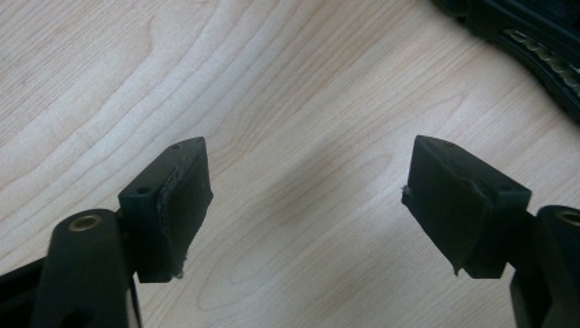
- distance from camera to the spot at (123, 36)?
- 152 millimetres
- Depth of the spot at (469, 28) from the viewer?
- 144 millimetres
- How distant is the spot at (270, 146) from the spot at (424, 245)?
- 94 millimetres
